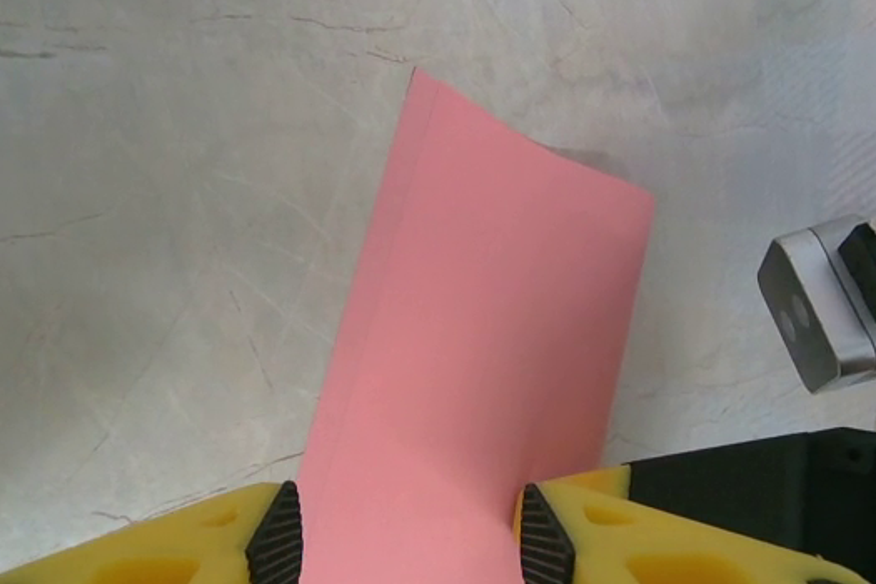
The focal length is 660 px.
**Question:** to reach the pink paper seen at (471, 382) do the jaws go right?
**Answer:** Yep.

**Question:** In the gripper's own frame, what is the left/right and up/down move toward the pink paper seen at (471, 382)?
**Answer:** Right: 17 mm, then down: 32 mm.

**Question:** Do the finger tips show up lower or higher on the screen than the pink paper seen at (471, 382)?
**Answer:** Lower.

